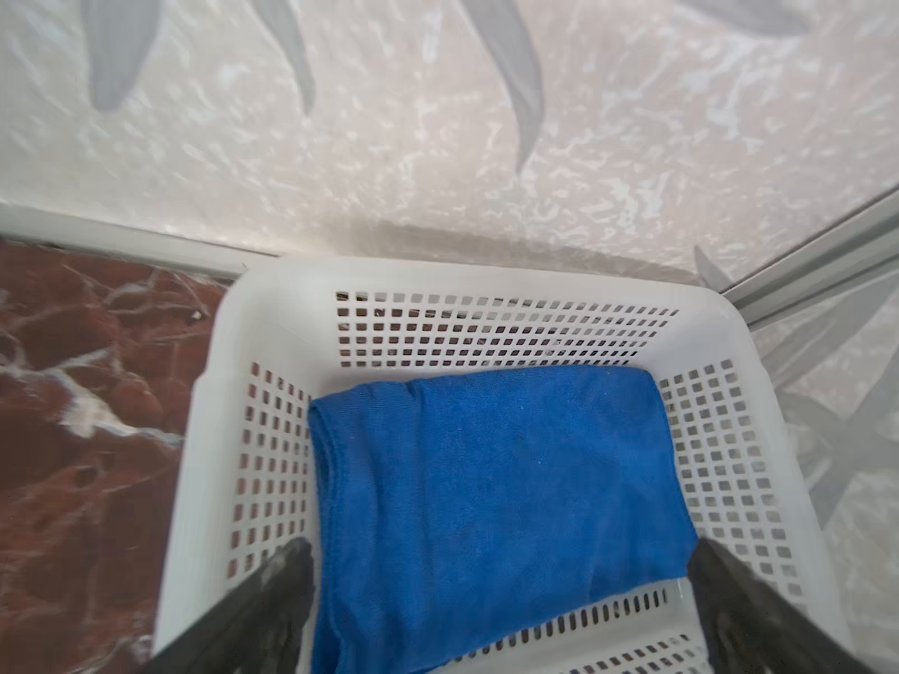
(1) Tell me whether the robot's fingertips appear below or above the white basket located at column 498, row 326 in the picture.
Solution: The robot's fingertips appear below the white basket located at column 498, row 326 in the picture.
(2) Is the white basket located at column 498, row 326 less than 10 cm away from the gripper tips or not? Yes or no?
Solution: No
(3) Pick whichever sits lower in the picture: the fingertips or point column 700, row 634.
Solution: In the picture, point column 700, row 634 appears lower than the fingertips.
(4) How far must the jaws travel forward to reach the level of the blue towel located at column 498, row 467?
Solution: 0.149 m along the approach axis.
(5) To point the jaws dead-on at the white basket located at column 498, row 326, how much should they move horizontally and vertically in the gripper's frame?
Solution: It's 0.003 m to the right and 0.023 m down in the gripper's frame.
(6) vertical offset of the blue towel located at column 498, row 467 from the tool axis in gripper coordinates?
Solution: The gripper's vertical error to the blue towel located at column 498, row 467, expressed in its own frame, is 0.118 m down.
